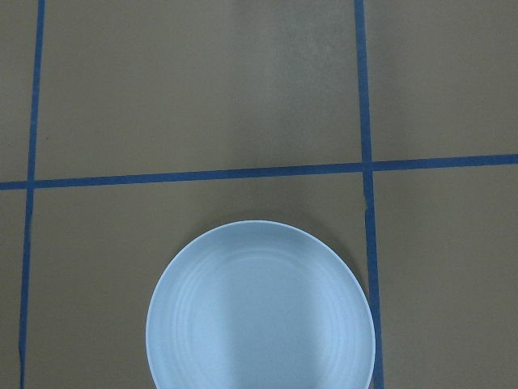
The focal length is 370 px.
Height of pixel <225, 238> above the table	0.02 m
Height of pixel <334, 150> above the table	0.00 m
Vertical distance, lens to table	0.41 m
